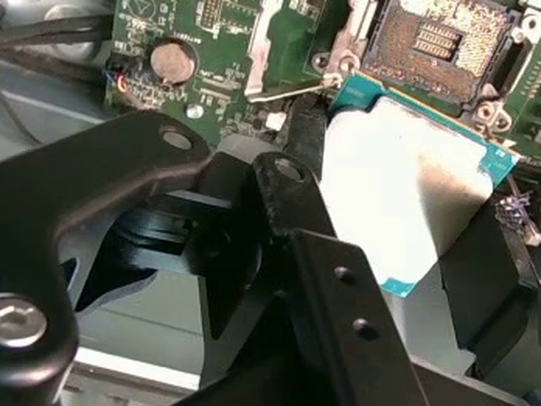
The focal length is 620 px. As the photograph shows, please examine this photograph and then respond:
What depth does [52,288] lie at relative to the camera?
0.235 ft

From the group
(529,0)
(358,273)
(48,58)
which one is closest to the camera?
(358,273)

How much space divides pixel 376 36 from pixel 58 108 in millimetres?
160

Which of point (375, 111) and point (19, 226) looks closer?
point (19, 226)

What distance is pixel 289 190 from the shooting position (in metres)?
0.109

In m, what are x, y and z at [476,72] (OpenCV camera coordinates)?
(0.096, -0.061, 0.280)

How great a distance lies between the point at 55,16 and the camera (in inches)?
12.49

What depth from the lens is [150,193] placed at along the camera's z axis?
0.101 m

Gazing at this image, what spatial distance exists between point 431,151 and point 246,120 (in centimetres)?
18.9

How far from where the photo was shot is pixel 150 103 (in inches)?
12.51

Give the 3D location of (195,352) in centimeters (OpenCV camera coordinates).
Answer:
(-2.5, 5.0, 21.2)

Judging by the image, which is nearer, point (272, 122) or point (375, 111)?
point (375, 111)

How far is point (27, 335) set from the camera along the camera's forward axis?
6.5cm

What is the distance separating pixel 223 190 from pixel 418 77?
19.8 cm

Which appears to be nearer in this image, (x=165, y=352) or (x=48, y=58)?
(x=165, y=352)

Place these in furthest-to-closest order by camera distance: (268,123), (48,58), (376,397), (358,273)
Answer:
(48,58) > (268,123) > (358,273) > (376,397)

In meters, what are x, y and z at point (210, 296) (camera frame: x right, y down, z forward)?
(-0.010, 0.017, 0.113)

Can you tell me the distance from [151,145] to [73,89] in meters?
0.245

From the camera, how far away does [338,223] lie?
14.3 centimetres

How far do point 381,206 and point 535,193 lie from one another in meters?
0.201

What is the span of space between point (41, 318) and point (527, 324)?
3.29 inches

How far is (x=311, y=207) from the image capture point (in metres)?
0.106

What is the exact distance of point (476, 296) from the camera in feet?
0.421
